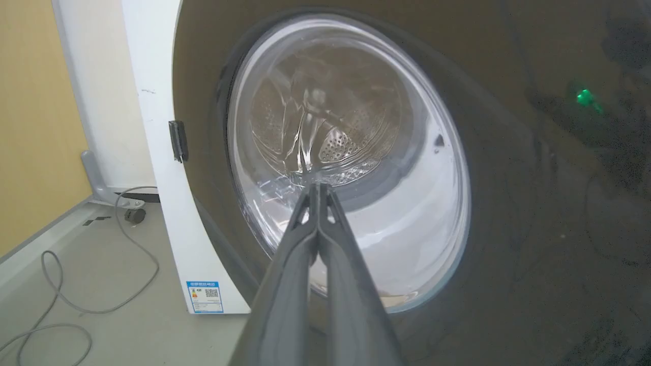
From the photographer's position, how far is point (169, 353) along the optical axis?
524mm

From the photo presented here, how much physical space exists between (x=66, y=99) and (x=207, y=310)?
824 millimetres

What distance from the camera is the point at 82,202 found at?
868 millimetres

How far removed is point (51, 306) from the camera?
593mm

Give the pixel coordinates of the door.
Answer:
(513, 213)

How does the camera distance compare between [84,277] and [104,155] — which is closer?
[84,277]

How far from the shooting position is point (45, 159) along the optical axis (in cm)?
72.5

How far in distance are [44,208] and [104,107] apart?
37.4cm

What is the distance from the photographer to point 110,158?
925mm

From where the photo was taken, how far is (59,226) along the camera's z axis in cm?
80.4

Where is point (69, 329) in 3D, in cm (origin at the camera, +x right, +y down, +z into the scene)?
(-59.6, 36.3, 54.7)

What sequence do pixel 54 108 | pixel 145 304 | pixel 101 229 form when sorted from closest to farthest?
pixel 145 304
pixel 54 108
pixel 101 229

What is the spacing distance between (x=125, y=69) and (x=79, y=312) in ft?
2.374

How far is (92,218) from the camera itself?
92.3 cm

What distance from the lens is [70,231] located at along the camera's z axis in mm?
845

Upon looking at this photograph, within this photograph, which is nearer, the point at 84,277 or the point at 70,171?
the point at 84,277

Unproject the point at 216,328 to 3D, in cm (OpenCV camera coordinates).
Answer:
(-24.9, 36.2, 58.1)

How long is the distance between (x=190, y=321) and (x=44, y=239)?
2.002ft
